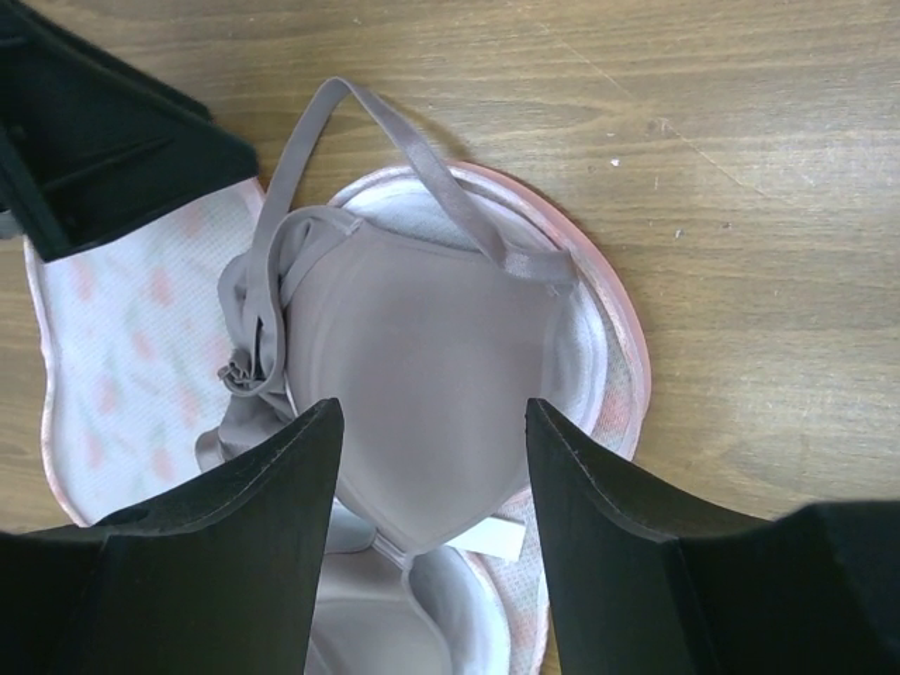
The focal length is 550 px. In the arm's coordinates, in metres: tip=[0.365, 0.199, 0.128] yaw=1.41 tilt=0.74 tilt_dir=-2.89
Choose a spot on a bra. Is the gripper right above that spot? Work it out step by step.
Bra: at (411, 301)
Spot straight below the gripper: (506, 352)
Error right in the image ≈ -0.039 m
Error up in the image ≈ 0.020 m
Image right, in the arm's axes = (cos(yaw), sin(yaw)) = (cos(1.41), sin(1.41)) = (0.160, 0.987)
Image up, in the arm's axes = (-sin(yaw), cos(yaw)) = (-0.987, 0.160)
Move = error right × image right + error up × image up = -0.039 × (0.160, 0.987) + 0.020 × (-0.987, 0.160) = (-0.026, -0.035) m
New position = tip + move = (0.365, 0.199) + (-0.026, -0.035) = (0.339, 0.164) m
Distance to move = √((-0.026)² + (-0.035)²) = 0.044 m
Lined up (within 0.02 m)? 0.044 ≥ 0.02, so no
